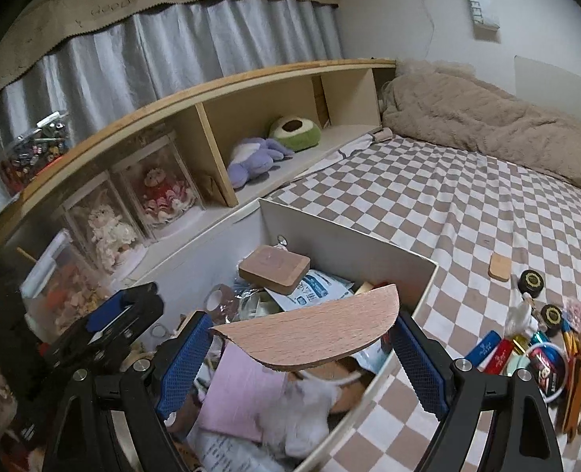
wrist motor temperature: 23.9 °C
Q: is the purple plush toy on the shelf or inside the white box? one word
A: Shelf
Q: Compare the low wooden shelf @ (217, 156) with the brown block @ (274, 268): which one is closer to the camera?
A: brown block
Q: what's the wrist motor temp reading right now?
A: The wrist motor is reading 23.9 °C.
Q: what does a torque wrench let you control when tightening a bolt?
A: How much torque is applied
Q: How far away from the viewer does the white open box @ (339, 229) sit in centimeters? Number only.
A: 27.6
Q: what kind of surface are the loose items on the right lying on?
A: A brown and white checkered cloth
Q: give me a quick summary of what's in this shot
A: A black gripper is over a white bin full of mixed items on a checkered cloth, with a wooden shelf holding plush toys and clear cases beside it.
